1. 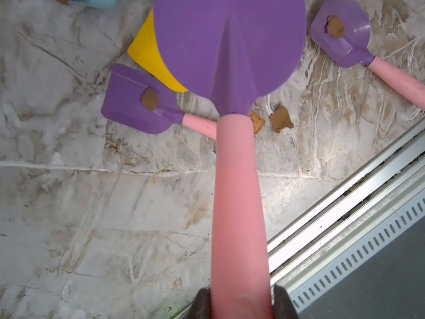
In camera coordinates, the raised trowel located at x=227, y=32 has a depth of 4.2 inches.
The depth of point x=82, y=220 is 13.8 inches.
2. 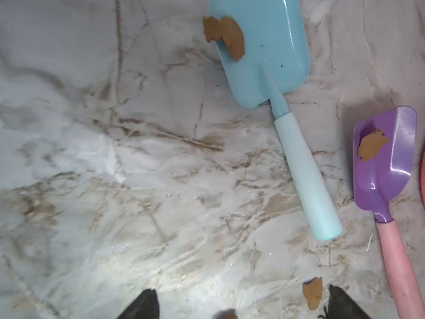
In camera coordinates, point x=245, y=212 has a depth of 7.6 inches.
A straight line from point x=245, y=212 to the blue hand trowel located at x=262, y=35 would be 5.3 inches long.
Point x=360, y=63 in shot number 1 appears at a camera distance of 12.1 inches.
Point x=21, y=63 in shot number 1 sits 13.0 inches from the camera.
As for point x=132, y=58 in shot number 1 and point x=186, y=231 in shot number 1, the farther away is point x=186, y=231 in shot number 1.
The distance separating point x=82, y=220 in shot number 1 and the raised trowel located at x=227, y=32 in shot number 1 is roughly 13.3 inches.
